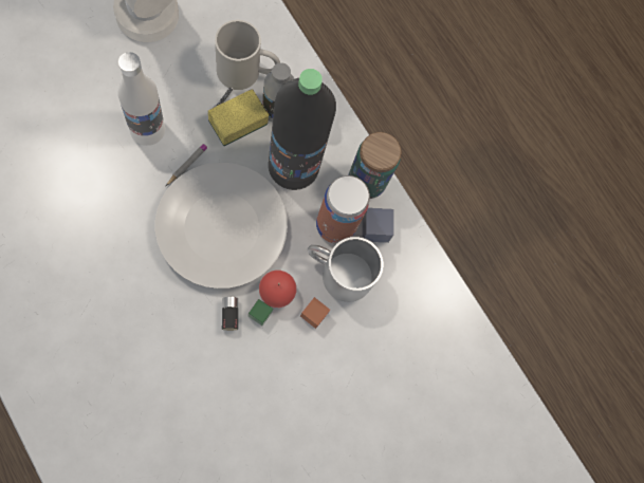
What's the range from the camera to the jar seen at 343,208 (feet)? around 4ft
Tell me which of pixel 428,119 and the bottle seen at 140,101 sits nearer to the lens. the bottle seen at 140,101
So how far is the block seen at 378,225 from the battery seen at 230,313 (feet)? around 1ft
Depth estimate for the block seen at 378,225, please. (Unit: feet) around 4ft
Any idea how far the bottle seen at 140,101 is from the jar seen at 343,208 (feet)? around 1ft
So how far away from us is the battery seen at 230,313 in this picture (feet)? around 4ft
